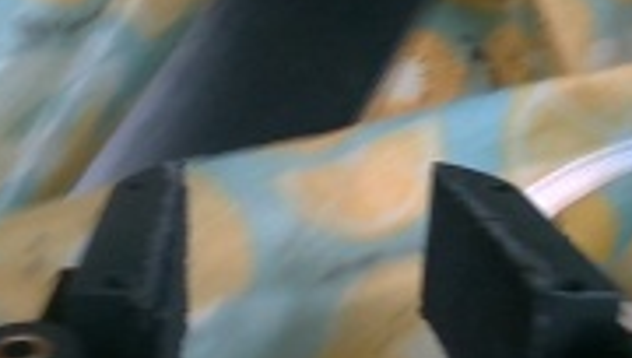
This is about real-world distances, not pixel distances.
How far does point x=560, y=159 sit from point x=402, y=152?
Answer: 3.5cm
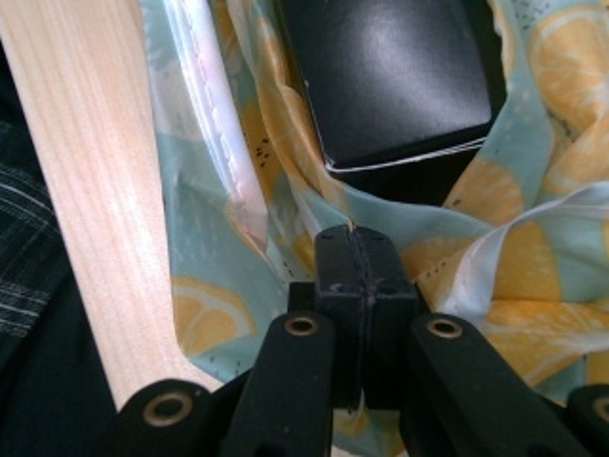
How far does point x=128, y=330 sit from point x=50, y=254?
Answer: 10.1cm
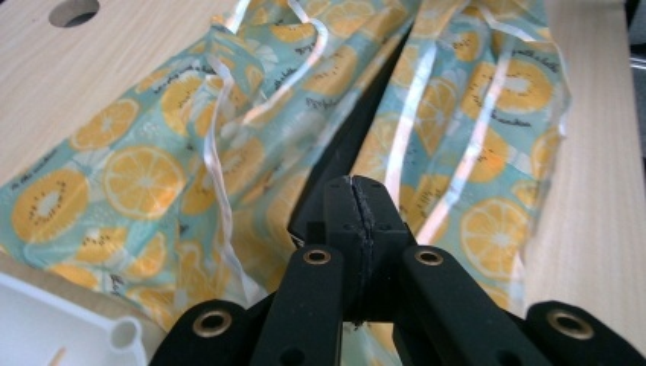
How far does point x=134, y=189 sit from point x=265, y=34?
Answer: 16.7cm
